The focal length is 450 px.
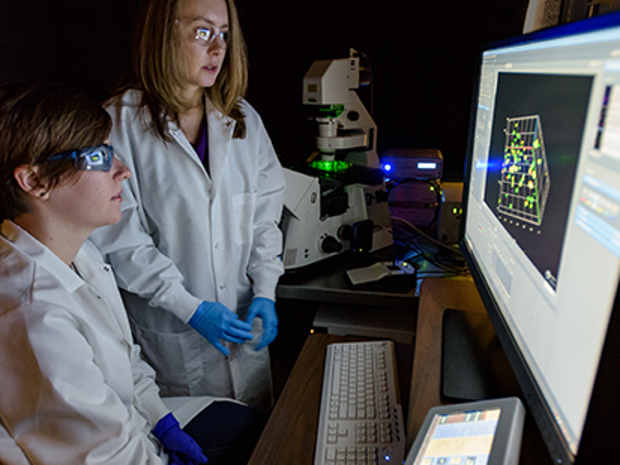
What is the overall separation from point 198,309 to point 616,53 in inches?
48.2

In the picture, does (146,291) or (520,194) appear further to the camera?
(146,291)

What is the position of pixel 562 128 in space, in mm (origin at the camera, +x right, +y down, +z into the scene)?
(323, -135, 596)

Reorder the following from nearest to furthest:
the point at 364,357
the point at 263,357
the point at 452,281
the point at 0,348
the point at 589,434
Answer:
the point at 589,434, the point at 0,348, the point at 364,357, the point at 452,281, the point at 263,357

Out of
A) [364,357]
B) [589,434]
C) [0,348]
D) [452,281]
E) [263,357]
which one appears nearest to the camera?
[589,434]

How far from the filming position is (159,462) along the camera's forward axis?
0.84 m

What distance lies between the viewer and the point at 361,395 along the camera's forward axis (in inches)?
39.2

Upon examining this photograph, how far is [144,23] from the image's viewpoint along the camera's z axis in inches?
50.2

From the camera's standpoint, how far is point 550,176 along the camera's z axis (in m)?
0.63

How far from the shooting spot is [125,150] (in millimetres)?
1323

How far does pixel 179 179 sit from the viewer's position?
1375mm

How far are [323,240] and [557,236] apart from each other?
1142mm

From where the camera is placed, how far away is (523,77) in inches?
29.9

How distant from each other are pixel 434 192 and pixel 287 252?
2.30ft

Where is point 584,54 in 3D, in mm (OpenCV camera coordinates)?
(314, -205, 532)

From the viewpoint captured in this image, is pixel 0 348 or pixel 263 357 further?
pixel 263 357

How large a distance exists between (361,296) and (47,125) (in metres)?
1.04

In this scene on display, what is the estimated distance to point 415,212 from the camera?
1.97 metres

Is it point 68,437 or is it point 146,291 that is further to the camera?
point 146,291

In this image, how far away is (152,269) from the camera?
1.36m

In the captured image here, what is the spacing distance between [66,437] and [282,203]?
1.06m

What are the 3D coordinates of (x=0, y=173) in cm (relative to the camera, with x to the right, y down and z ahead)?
(-60, -11, 83)

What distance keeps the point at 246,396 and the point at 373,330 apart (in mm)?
520
